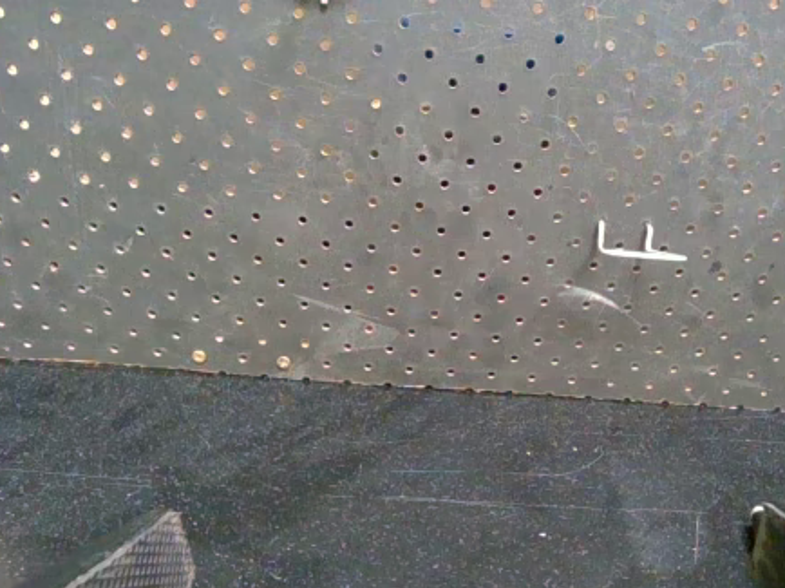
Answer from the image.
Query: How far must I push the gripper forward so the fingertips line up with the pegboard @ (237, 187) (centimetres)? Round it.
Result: 24 centimetres in the pointing direction.
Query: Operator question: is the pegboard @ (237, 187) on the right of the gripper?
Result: nope
